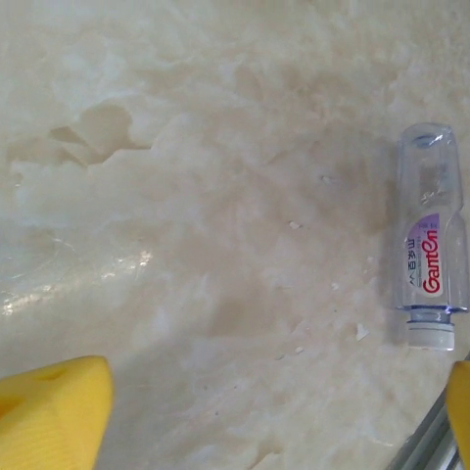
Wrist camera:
the bottle aperture needed:
53 millimeters.
camera depth of the bottle:
285 millimeters.
the bottle actual length:
188 millimeters.
